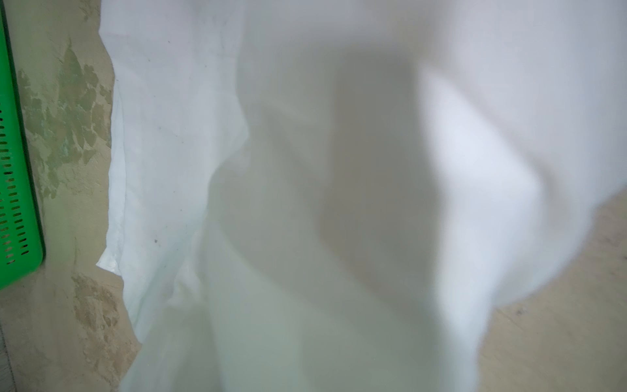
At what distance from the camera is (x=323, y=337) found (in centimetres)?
15.6

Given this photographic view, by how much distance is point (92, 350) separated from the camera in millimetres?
276

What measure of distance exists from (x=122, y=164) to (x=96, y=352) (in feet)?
0.808

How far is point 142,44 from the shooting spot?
0.165 meters

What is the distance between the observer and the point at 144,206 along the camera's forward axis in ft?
0.639

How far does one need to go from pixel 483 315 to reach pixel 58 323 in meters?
0.473

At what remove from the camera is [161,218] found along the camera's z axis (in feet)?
0.630

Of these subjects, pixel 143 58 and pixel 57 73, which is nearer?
pixel 143 58

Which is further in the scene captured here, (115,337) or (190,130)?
(115,337)

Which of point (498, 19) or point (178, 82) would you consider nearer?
point (498, 19)

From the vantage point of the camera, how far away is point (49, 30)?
0.191 metres

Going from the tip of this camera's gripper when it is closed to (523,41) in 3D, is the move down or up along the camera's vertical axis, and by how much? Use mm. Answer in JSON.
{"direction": "up", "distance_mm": 111}

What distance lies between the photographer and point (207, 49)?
151 mm

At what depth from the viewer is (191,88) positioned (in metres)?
0.160

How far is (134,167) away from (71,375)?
34.0 cm

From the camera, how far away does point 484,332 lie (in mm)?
133

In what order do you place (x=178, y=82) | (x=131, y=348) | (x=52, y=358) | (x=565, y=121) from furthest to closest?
1. (x=52, y=358)
2. (x=131, y=348)
3. (x=178, y=82)
4. (x=565, y=121)

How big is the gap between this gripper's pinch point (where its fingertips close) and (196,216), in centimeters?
12.7

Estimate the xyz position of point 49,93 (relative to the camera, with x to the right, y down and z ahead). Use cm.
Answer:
(-24.2, -8.6, 20.6)

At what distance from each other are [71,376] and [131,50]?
42.0 cm

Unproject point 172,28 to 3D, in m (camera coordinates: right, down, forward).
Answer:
(-0.093, -0.107, 0.154)

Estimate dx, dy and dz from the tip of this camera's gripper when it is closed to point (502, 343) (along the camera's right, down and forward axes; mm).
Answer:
(117, 35, 36)

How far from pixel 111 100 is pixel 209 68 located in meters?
0.102

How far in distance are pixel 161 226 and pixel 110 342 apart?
7.29 inches

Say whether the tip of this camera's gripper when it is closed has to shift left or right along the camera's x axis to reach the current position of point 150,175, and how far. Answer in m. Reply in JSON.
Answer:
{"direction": "left", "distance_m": 0.132}

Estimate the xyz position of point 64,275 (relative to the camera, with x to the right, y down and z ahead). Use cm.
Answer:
(-28.9, 9.6, 26.2)

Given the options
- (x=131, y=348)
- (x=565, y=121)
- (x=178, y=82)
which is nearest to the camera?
(x=565, y=121)
